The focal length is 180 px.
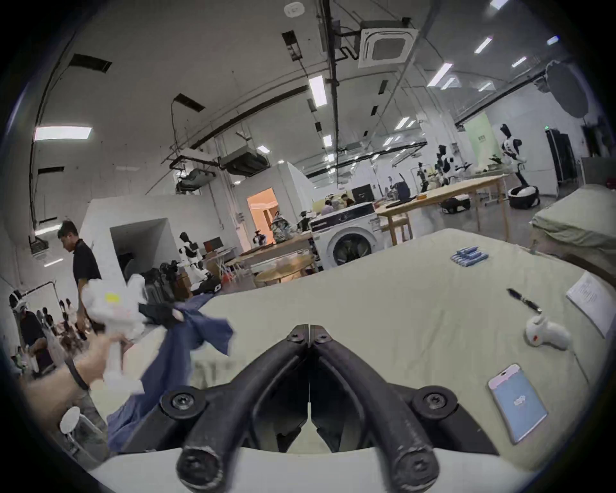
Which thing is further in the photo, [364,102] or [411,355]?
[364,102]

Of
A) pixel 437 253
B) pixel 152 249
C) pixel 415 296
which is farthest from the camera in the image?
pixel 152 249

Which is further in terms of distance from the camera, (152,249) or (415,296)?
(152,249)

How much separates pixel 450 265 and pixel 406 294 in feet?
0.809

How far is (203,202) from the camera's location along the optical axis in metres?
5.907

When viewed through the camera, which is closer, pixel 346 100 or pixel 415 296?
pixel 415 296

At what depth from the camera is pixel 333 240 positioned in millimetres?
1591

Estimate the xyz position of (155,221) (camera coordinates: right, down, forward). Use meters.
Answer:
(-4.363, -0.723, 3.997)

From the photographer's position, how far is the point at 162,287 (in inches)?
157.17

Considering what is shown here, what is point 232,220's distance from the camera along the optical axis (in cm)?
621.2

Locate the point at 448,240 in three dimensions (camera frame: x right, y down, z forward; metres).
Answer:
(0.748, -0.030, 0.783)

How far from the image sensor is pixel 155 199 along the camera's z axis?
395.0 cm

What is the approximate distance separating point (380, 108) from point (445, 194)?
9.270 meters

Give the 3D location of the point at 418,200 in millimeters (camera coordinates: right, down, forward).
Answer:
(1023, -431, 1462)

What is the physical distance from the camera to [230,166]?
521.0 cm

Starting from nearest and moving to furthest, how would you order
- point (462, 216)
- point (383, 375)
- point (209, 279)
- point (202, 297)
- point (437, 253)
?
1. point (383, 375)
2. point (437, 253)
3. point (202, 297)
4. point (462, 216)
5. point (209, 279)

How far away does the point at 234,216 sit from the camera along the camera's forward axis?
6363mm

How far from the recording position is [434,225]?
3181 mm

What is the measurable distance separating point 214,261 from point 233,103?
16.612 ft

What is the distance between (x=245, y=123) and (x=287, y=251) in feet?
22.468

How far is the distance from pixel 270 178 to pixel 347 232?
5758mm

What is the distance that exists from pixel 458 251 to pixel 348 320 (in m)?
0.541

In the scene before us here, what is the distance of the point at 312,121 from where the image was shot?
7.467 m
